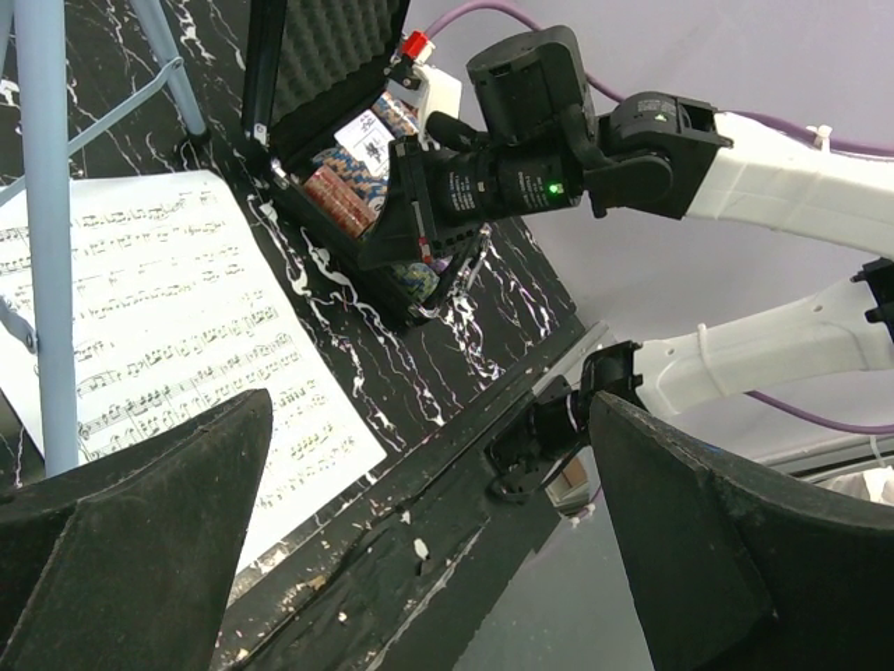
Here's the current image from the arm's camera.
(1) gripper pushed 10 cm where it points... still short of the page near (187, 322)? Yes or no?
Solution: Yes.
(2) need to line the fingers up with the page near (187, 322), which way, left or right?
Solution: Left.
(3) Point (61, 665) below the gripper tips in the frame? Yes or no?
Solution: Yes.
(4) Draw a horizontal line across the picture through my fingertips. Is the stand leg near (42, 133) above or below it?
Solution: Above.
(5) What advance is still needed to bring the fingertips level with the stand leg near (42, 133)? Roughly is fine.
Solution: About 9 cm.
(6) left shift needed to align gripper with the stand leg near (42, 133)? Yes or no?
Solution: Yes.
